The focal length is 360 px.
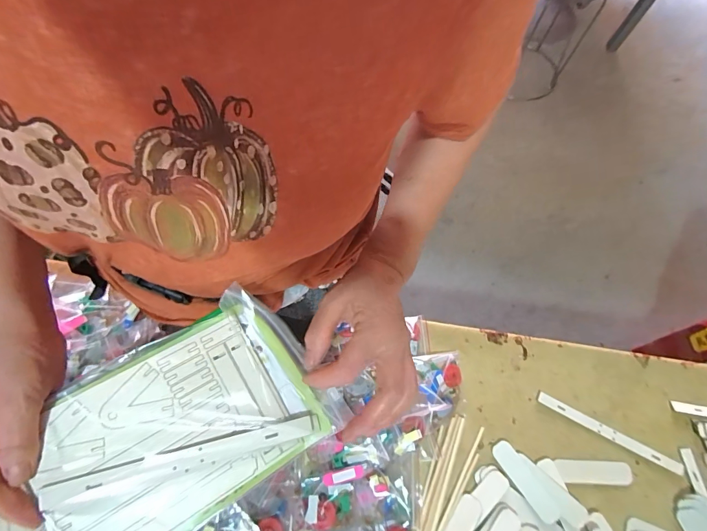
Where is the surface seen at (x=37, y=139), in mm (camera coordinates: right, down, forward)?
(-155, -62, 178)

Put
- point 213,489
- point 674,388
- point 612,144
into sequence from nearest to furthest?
point 213,489
point 674,388
point 612,144

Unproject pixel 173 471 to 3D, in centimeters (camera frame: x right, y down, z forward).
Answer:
(-14.0, 16.1, 28.3)

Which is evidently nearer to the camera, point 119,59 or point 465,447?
point 119,59

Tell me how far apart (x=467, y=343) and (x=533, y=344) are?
9.9 cm

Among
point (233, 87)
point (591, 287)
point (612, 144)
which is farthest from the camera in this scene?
point (612, 144)

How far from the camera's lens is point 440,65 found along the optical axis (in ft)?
0.72

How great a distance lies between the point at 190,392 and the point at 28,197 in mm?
178

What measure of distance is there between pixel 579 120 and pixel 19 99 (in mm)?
2021

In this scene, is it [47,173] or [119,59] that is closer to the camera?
[119,59]

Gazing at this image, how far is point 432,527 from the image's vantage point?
0.45 meters

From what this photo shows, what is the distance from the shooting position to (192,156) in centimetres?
18.9

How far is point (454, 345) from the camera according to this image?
0.55m

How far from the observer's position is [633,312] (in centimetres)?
131.8

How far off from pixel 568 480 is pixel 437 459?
16.8 centimetres

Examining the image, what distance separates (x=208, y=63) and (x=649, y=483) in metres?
0.66

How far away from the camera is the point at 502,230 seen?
146.0 centimetres

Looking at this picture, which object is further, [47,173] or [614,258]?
[614,258]

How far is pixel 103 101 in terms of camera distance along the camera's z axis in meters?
0.16

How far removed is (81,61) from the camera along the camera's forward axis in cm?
14.6

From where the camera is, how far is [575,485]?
0.47 meters

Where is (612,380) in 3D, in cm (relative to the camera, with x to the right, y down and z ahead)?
(37.2, 16.5, 52.1)

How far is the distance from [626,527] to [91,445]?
0.60m
